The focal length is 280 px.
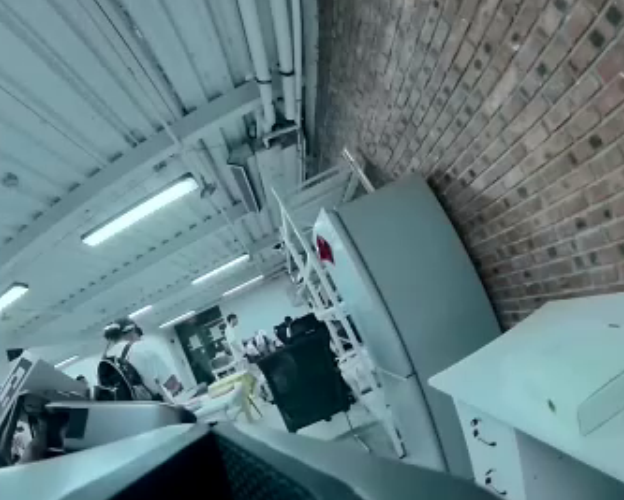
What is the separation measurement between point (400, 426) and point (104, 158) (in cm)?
291.9

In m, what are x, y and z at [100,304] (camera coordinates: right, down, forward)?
(-2.927, 0.736, 3.178)

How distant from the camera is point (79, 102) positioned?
1.35 metres

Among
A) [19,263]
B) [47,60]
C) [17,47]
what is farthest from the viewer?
[19,263]

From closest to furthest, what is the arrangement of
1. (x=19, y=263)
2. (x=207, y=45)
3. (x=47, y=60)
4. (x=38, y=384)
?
(x=38, y=384)
(x=47, y=60)
(x=207, y=45)
(x=19, y=263)

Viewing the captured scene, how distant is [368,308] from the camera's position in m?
1.38

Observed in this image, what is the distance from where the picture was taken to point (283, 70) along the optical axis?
174.3cm

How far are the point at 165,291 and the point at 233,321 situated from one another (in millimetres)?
1066

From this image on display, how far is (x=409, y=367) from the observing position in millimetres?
1246

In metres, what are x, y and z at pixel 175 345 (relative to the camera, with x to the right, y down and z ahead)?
(-1.789, 1.297, 3.363)

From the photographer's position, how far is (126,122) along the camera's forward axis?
1.76 m

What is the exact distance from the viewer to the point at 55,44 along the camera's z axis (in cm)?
96.0

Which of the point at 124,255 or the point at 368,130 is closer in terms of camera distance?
the point at 368,130

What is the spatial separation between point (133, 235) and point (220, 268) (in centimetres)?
121.2

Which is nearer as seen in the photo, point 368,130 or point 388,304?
point 388,304

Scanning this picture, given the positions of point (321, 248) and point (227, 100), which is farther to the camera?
point (227, 100)

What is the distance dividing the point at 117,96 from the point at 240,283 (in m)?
2.63

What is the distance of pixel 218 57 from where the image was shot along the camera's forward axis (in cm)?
179.7

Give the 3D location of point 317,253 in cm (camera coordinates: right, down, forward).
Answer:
(3.6, 2.2, 181.9)

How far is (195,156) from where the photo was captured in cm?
255.9

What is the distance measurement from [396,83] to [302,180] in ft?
6.87

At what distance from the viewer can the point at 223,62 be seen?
186.5 centimetres

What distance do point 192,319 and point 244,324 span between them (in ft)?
2.40
